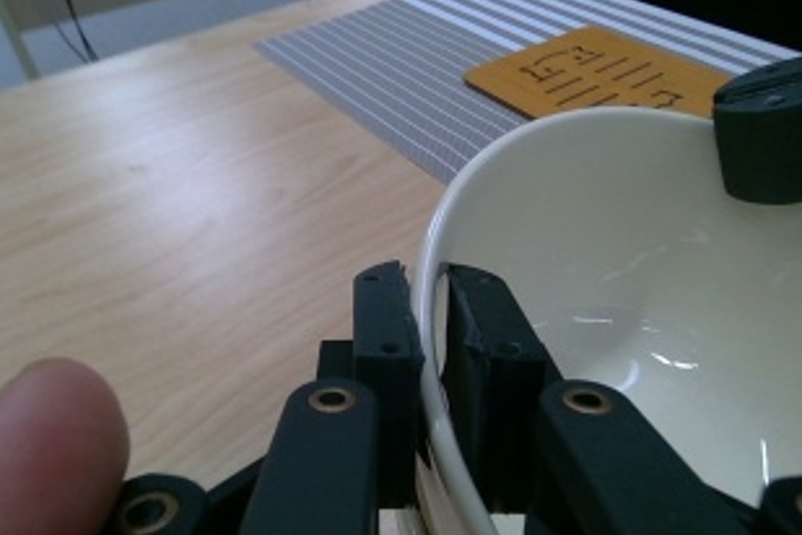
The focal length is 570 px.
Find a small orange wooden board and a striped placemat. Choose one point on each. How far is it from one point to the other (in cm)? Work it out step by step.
Small orange wooden board: at (587, 68), depth ≈ 39.4 cm
Striped placemat: at (385, 58), depth ≈ 42.7 cm
Gap in the image plane ≈ 14.3 cm
Depth gap = 42.7 - 39.4 = 3.3 cm
Total distance = √(gap in the image plane² + depth gap²) = √(14.3² + 3.3²) = 14.7 cm
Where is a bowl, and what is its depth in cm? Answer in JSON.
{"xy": [733, 307], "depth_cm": 16.4}
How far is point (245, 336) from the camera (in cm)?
24.6
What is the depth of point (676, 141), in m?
0.144
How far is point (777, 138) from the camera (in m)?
0.117
